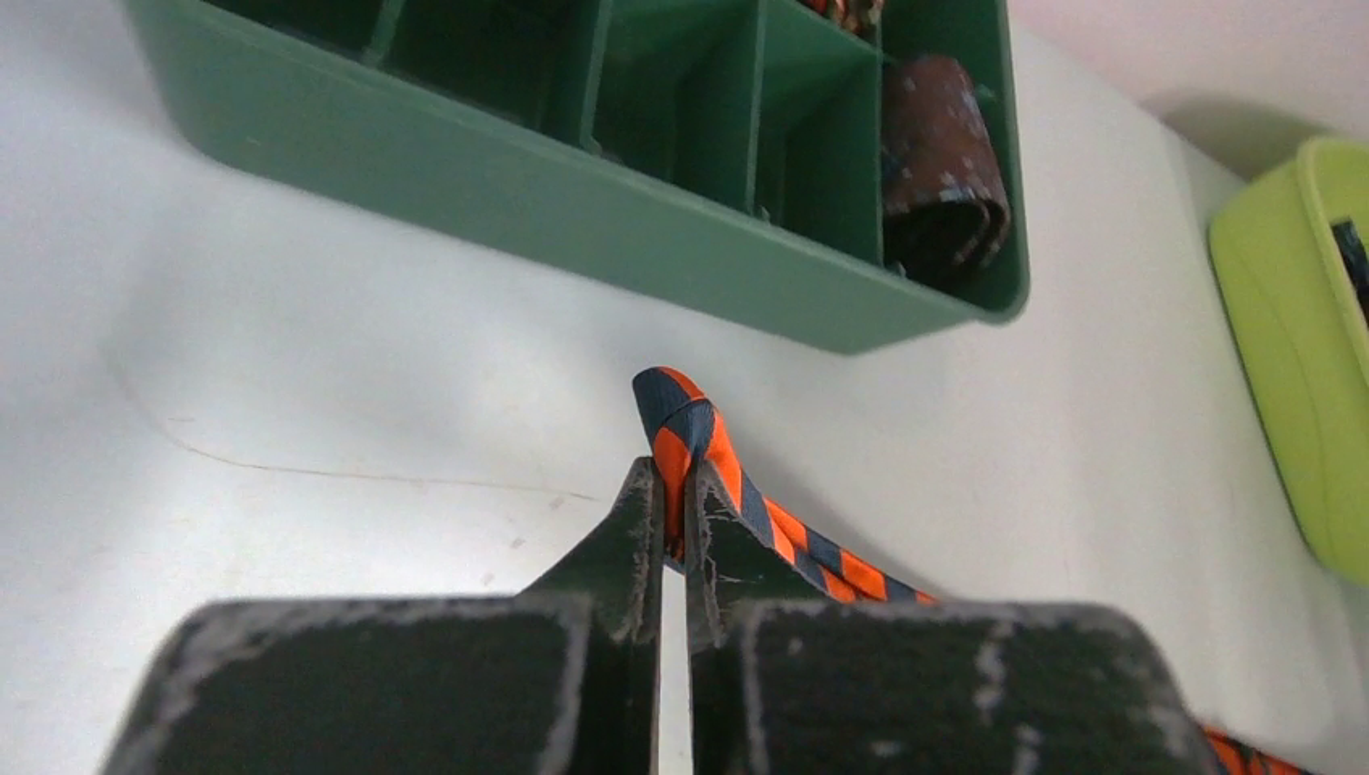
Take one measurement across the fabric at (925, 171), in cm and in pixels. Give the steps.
Actual size ≈ 4.3 cm
Opposite edges: (885, 173), (1000, 170)
Size in pixels = √((1000 - 885)² + (173 - 170)²) = 115 px
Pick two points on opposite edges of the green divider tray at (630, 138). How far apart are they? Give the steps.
Actual size ≈ 28.1 cm
Opposite edges: (262, 175), (1019, 175)
Size in pixels = 1019 - 262 = 757 px
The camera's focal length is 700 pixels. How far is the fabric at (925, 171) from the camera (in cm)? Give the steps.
Depth = focal length · actual size / size in pixels = 700 · 4.3 / 115 = 26.2 cm
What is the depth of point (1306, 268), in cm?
48.7
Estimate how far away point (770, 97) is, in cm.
31.4
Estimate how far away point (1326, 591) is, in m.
0.522
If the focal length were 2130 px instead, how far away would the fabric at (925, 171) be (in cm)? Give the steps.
Depth = focal length · actual size / size in pixels = 2130 · 4.3 / 115 = 79.6 cm
